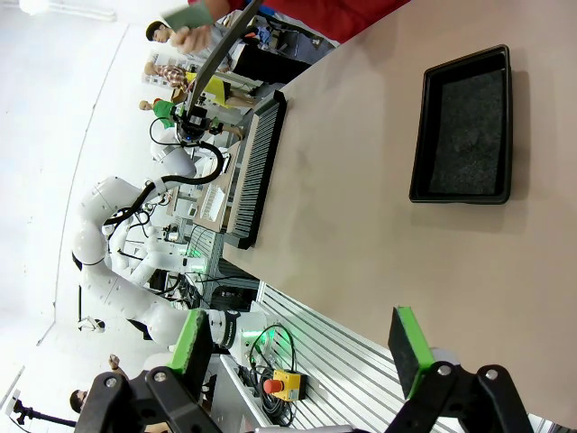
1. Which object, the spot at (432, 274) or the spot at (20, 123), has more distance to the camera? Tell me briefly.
Probably the spot at (20, 123).
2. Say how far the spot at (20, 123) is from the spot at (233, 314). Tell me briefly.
Just about 5.32 m.
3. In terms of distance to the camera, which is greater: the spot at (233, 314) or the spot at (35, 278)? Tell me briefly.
The spot at (35, 278) is further away.
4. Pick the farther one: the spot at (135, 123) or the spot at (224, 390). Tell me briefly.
The farther one is the spot at (135, 123).
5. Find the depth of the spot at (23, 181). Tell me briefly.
About 3.92 m from the camera.
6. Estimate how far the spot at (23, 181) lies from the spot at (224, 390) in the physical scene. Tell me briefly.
It comes to 5.05 m.
